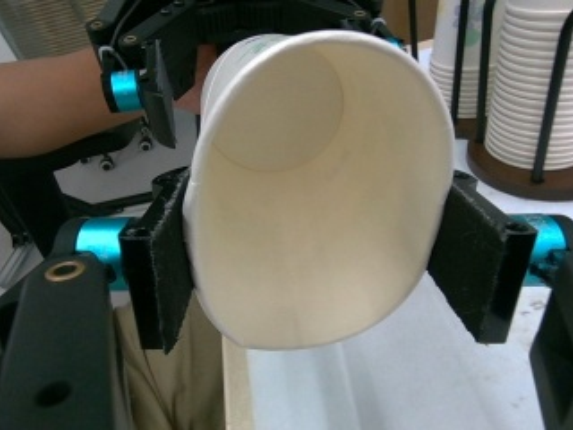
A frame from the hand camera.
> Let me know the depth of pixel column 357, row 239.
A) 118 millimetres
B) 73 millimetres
A)
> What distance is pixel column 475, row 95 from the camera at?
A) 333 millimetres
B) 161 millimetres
A)
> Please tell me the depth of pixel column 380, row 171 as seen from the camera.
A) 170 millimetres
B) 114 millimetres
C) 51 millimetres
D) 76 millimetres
B)
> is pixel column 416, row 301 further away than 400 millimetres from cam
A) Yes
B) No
B)
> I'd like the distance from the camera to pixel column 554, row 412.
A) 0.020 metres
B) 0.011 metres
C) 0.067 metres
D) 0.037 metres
C)
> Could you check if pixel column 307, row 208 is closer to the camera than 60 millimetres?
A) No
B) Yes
A)
